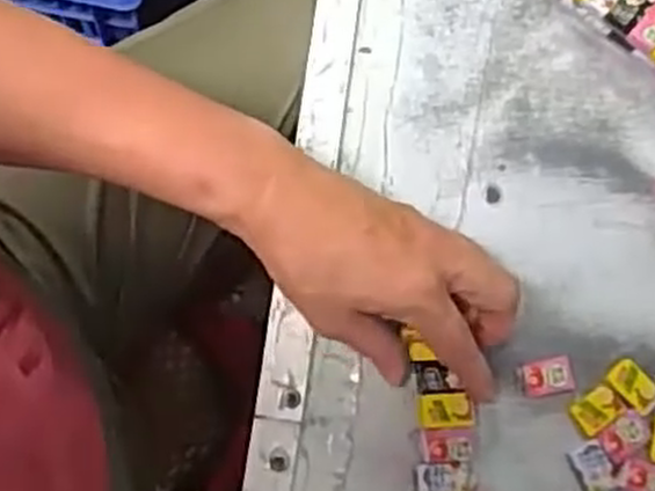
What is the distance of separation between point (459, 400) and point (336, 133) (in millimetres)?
158

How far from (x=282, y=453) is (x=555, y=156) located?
223 millimetres

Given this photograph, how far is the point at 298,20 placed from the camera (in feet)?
1.927

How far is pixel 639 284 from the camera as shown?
513 mm

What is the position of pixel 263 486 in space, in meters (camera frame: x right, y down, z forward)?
(-0.034, 0.121, 0.480)

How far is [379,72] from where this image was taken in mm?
528

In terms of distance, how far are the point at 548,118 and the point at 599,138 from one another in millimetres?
31

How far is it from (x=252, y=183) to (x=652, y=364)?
240mm

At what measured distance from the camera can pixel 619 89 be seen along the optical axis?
0.531 metres

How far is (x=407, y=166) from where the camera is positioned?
0.517 m

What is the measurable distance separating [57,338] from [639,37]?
0.362m

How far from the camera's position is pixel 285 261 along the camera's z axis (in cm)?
42.7

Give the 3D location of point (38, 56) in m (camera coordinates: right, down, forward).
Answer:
(-0.128, -0.084, 0.388)

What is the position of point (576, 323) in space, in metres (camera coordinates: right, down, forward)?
(0.133, 0.040, 0.507)

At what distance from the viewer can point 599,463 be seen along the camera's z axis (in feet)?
1.600

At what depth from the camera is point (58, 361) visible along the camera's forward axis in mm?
453

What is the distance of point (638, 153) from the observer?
1.727ft
